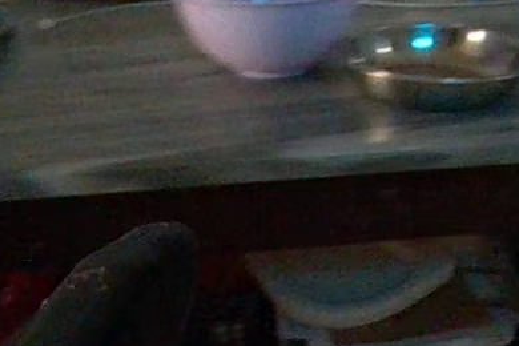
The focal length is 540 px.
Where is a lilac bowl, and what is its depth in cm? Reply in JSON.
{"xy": [265, 17], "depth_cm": 36.3}
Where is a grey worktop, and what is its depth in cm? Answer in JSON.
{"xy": [105, 105], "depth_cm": 35.1}
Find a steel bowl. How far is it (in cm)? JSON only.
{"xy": [439, 63], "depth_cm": 40.5}
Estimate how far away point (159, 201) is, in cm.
31.0
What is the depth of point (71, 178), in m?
0.297
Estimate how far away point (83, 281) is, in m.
0.071
